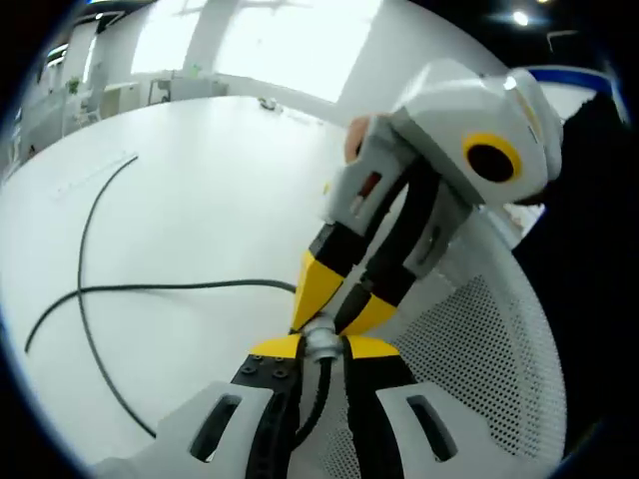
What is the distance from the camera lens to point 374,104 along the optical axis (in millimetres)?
1796

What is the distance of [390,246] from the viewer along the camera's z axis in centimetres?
11.4

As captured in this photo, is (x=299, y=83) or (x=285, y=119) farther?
(x=299, y=83)

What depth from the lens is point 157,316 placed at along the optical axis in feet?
0.582

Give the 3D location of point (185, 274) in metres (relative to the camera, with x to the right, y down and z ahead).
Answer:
(-0.181, 0.043, 0.235)

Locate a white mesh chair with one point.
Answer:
[479, 359]

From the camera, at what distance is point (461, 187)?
9.8 centimetres

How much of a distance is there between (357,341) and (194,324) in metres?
0.196

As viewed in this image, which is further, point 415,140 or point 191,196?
point 191,196

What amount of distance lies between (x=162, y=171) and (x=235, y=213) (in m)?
0.232

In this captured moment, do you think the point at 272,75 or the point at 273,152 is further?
the point at 272,75

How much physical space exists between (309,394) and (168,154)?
61.1cm

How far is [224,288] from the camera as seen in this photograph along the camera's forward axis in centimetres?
24.9

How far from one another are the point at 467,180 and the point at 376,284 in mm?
76

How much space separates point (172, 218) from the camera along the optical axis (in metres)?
0.288

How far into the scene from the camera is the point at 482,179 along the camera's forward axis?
76 millimetres

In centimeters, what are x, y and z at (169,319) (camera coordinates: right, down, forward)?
(-17.6, 8.9, 18.4)

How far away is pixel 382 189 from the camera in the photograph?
0.334 feet
